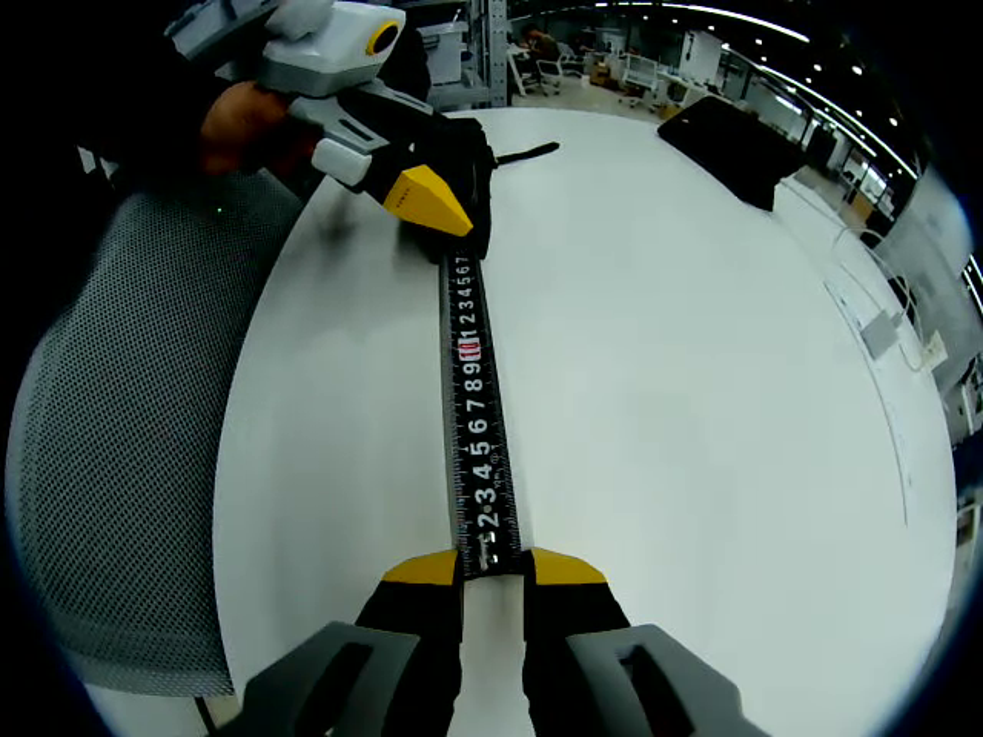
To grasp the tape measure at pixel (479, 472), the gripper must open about 0.9 inches.
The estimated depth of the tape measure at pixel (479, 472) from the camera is 4.6 inches.
